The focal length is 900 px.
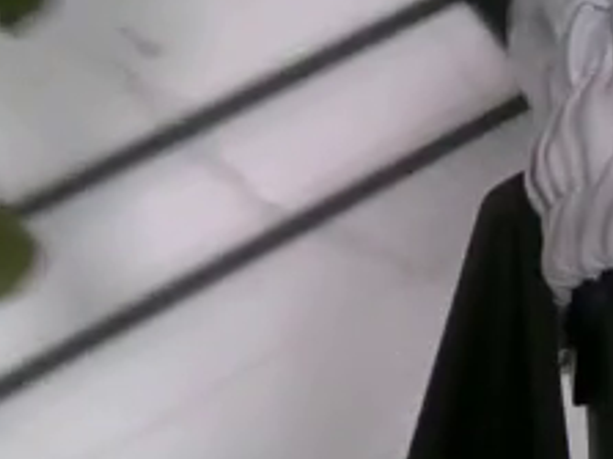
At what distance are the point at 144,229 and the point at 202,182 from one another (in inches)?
2.63

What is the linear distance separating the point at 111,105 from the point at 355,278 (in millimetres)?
299

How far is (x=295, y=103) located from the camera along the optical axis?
876 millimetres

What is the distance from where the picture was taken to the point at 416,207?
0.82m

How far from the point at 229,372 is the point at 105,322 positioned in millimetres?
119

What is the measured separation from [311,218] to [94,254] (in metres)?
0.20

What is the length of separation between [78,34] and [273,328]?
373mm

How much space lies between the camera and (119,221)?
33.89 inches

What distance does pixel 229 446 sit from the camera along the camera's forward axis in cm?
77.0

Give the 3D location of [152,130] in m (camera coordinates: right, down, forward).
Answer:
(-0.139, -0.093, 0.886)

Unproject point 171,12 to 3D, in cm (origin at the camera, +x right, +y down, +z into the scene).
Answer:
(-13.0, -22.0, 94.2)

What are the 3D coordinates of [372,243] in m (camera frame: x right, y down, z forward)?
(0.063, 0.013, 0.817)

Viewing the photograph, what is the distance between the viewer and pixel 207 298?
822mm

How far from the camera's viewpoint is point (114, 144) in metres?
0.89

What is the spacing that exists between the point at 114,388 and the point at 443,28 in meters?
0.46

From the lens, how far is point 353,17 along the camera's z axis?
906 mm

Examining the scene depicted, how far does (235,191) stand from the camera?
853 millimetres

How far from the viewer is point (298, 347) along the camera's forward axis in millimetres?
793
